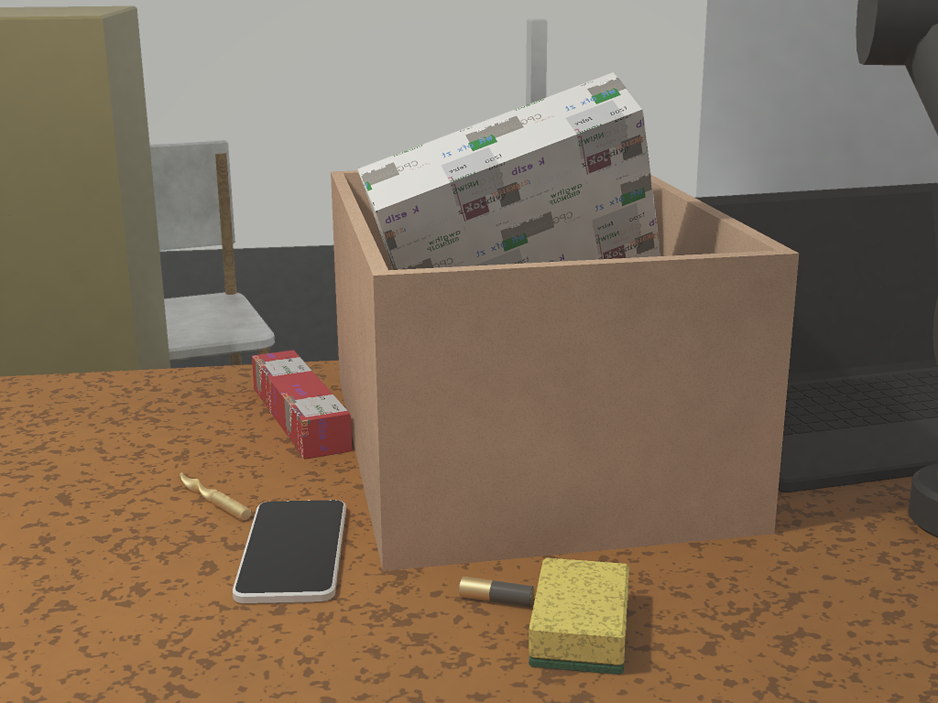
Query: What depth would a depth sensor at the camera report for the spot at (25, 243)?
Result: 183.4 centimetres
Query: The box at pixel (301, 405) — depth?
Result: 104.9 centimetres
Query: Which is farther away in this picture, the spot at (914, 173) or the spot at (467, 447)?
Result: the spot at (914, 173)
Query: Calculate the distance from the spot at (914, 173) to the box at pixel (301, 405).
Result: 425.4 centimetres
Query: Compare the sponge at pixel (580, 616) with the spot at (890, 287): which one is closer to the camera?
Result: the sponge at pixel (580, 616)
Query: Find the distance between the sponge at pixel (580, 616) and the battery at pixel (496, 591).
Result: 8.1 centimetres
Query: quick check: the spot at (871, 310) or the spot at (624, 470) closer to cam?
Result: the spot at (624, 470)
